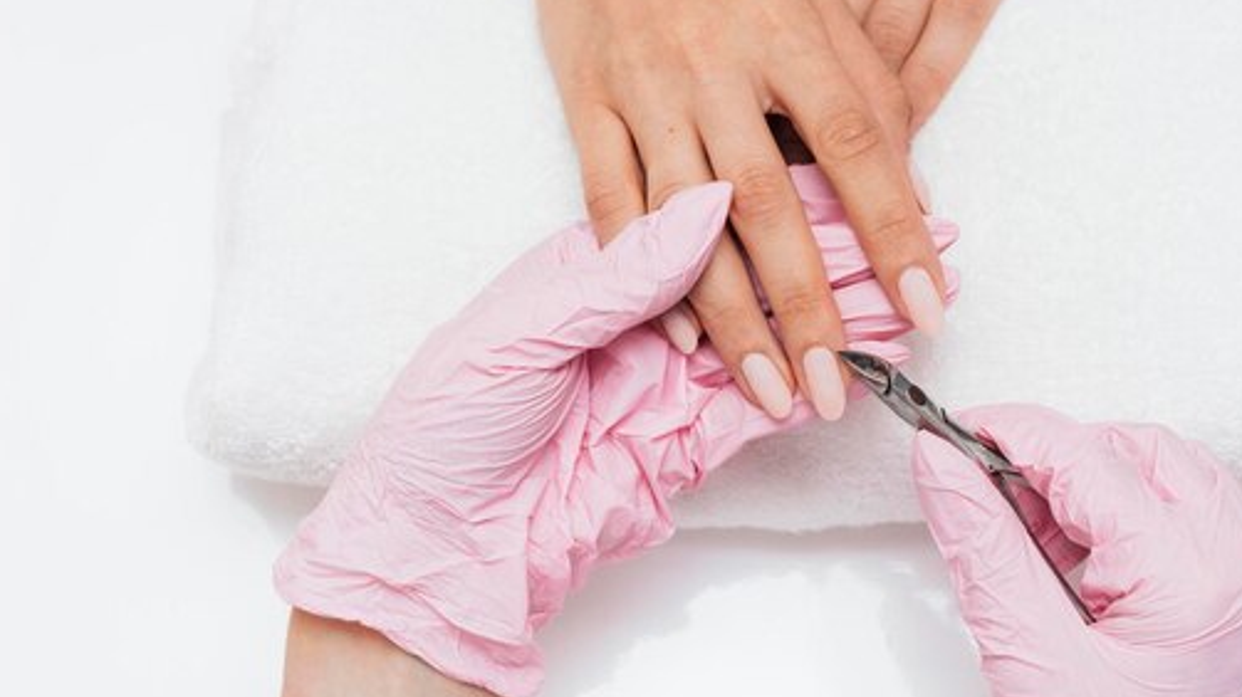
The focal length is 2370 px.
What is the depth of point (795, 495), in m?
0.665
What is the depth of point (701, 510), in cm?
67.1
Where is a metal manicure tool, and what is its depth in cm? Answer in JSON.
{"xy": [958, 438], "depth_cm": 62.8}
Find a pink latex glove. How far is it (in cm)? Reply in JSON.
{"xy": [548, 438], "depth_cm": 63.7}
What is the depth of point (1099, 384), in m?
0.657
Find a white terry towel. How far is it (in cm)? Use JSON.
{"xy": [1020, 159], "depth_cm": 67.6}
